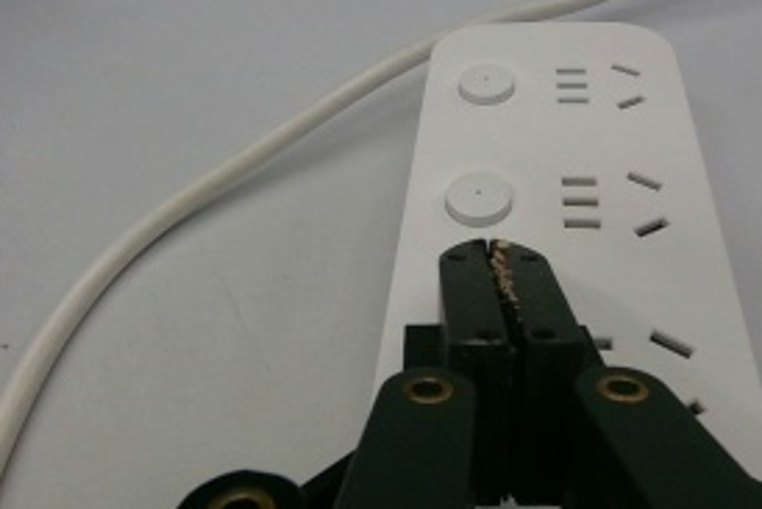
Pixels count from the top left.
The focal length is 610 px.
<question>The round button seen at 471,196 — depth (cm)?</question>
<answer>13.1 cm</answer>
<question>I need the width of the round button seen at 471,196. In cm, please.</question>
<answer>1.4 cm</answer>
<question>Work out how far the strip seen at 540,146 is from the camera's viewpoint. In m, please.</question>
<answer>0.142 m</answer>
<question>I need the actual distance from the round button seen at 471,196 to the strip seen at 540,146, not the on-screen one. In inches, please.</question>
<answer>1.0 in</answer>
